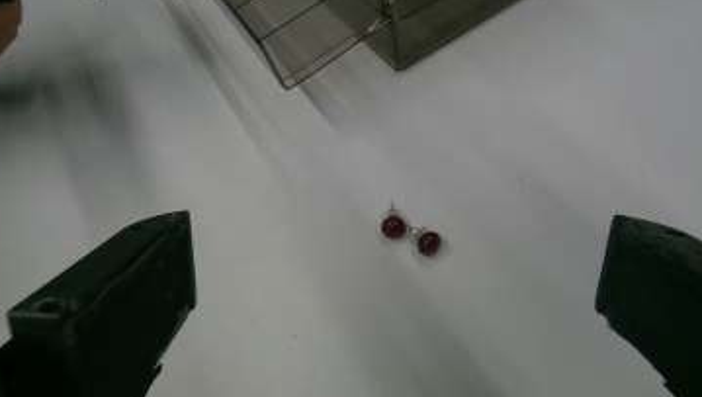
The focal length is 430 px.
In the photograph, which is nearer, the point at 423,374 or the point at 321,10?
the point at 423,374

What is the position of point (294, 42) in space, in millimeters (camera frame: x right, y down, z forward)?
(-26, -72, 194)

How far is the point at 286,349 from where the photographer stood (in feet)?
0.609

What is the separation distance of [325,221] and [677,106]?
0.179m

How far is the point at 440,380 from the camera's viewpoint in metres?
0.168

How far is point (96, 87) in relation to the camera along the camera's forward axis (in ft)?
0.972

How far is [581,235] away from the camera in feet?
0.601

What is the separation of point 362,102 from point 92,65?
21.1 centimetres

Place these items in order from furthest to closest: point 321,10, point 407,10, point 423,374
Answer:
1. point 407,10
2. point 321,10
3. point 423,374

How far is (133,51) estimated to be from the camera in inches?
12.08

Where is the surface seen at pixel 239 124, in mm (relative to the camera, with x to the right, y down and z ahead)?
(-67, -45, 254)

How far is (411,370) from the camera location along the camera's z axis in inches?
6.75

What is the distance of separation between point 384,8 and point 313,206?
10.5 cm

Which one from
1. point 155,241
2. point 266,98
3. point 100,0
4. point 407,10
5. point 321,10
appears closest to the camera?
point 155,241

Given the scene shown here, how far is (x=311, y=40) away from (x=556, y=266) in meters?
0.148

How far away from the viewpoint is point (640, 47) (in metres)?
0.223

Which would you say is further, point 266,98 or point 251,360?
point 266,98

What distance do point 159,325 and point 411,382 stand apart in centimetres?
12.4

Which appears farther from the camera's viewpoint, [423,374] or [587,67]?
[587,67]

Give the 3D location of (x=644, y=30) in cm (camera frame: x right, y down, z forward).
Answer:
(16.0, -9.2, 22.9)

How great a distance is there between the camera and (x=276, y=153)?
0.780ft

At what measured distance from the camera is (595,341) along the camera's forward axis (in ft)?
0.535

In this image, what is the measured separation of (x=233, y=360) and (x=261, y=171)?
0.322 feet
